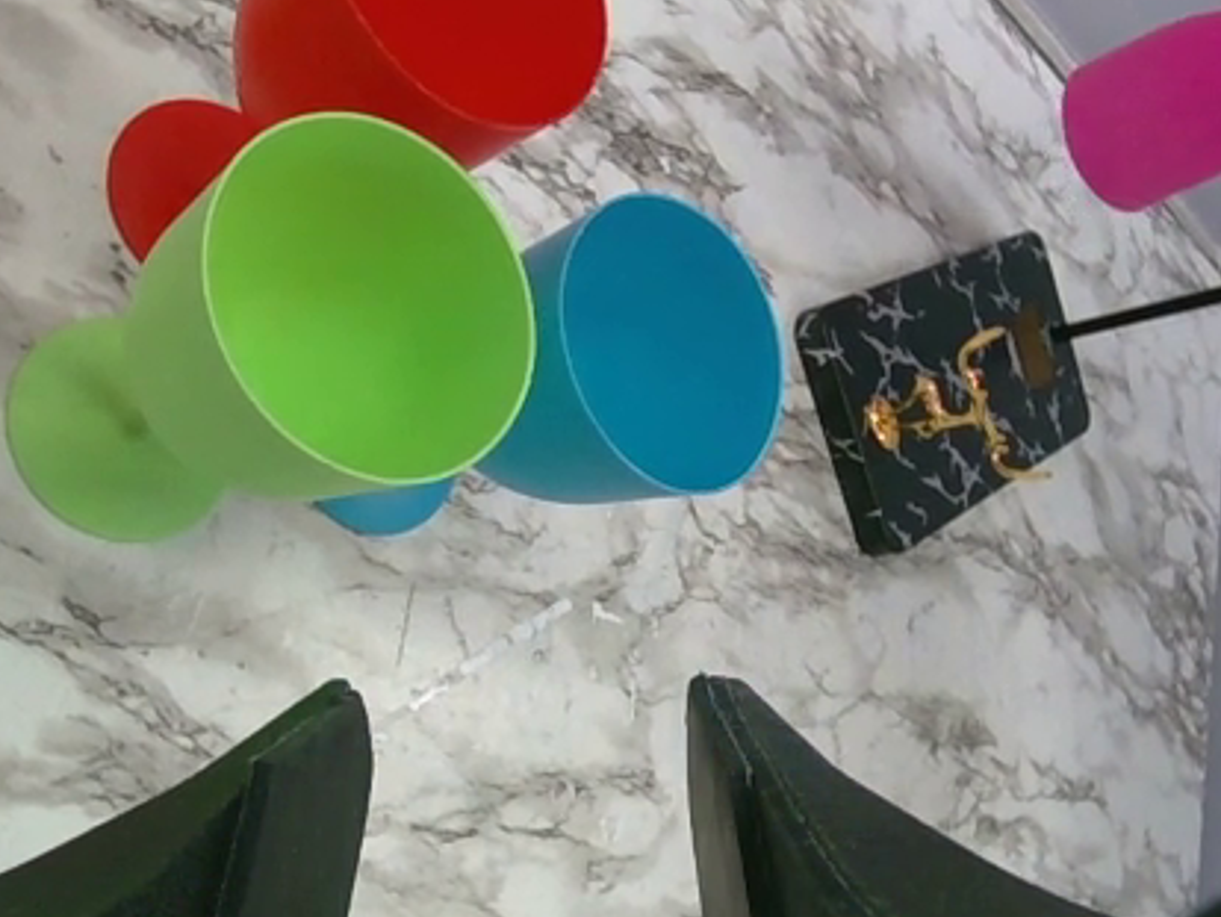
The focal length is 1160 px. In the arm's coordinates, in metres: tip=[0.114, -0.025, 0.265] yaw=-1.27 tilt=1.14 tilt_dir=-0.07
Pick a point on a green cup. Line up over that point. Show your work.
Green cup: at (319, 337)
Spot straight below the gripper: (22, 711)
Gap right in the image ≈ 0.048 m
Gap up in the image ≈ 0.103 m
Image right, in the arm's axes = (cos(yaw), sin(yaw)) = (cos(-1.27), sin(-1.27)) = (0.296, -0.955)
Image up, in the arm's axes = (-sin(yaw), cos(yaw)) = (0.955, 0.296)
Move = gap right * image right + gap up * image up = 0.048 * (0.296, -0.955) + 0.103 * (0.955, 0.296) = (0.113, -0.015) m
Target = tip + move = (0.114, -0.025) + (0.113, -0.015) = (0.227, -0.040) m
Distance to move = sqrt(0.113^2 + (-0.015)^2) = 0.114 m
Lined up before the move (within 0.02 m)? 0.114 >= 0.02, so no
